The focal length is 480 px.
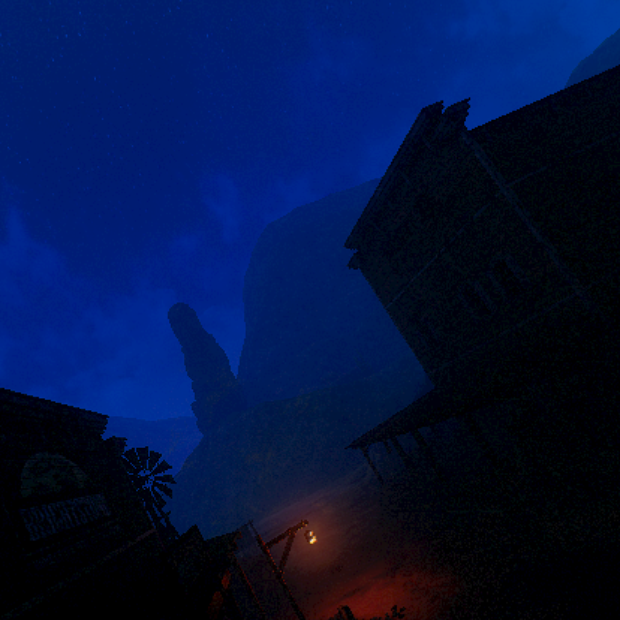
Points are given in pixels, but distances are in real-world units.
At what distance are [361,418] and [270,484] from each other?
45.1ft

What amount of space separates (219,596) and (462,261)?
15.0 meters

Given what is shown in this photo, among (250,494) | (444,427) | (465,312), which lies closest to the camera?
(465,312)

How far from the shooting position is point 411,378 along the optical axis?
215ft

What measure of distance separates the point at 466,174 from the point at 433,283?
5148 mm

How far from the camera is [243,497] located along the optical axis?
2286 inches

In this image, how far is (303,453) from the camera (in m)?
56.7

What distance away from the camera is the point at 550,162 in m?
17.5

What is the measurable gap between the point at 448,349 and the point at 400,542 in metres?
8.84

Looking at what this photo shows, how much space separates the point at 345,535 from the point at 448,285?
13321 mm

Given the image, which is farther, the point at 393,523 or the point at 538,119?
the point at 393,523

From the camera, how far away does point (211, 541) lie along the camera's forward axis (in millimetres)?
13341

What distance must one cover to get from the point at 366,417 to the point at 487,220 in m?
43.2

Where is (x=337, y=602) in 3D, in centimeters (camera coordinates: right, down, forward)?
(96, 973, 1506)

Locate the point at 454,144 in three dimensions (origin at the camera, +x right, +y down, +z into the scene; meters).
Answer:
(4.78, -5.45, 17.81)

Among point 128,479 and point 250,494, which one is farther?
point 250,494

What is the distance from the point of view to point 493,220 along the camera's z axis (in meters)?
17.6

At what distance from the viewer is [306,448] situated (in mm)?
56864

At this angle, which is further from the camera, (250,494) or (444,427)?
(250,494)

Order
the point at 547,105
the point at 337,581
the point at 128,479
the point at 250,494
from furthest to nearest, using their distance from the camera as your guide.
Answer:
the point at 250,494
the point at 547,105
the point at 337,581
the point at 128,479

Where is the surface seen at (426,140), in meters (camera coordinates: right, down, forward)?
(4.04, -5.93, 18.70)

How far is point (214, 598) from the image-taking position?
896 cm

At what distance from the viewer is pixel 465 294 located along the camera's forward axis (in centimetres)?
2026
